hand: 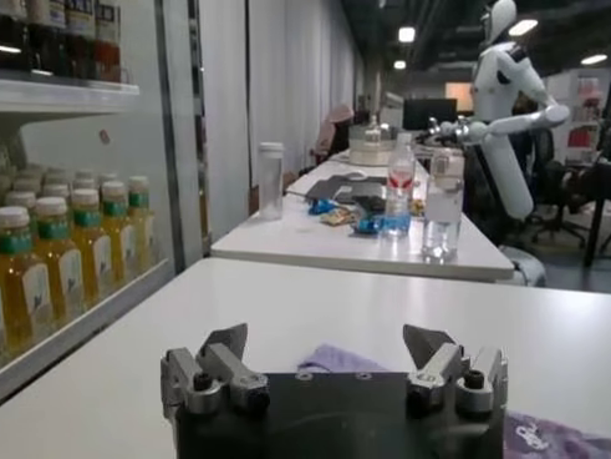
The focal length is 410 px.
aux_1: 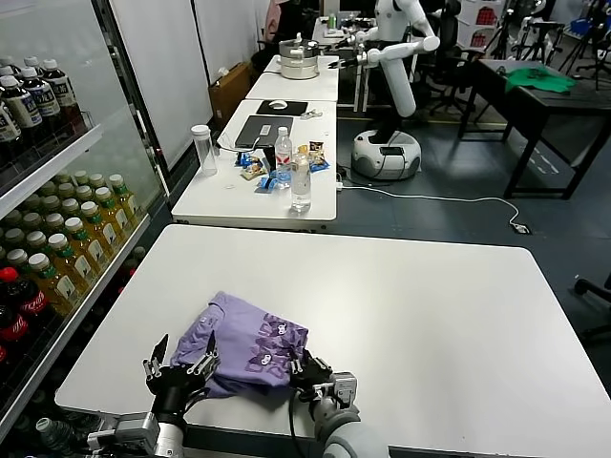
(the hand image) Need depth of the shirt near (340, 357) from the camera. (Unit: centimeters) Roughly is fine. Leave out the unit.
46
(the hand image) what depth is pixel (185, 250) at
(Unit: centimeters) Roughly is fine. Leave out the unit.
231
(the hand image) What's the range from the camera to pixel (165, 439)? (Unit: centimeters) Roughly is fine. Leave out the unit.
34
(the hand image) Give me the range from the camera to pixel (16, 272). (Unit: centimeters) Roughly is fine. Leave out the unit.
55
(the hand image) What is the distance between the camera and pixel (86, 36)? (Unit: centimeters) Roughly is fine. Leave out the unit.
71
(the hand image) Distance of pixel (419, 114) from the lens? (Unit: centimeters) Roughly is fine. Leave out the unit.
467
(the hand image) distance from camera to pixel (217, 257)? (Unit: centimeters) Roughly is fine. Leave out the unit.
83
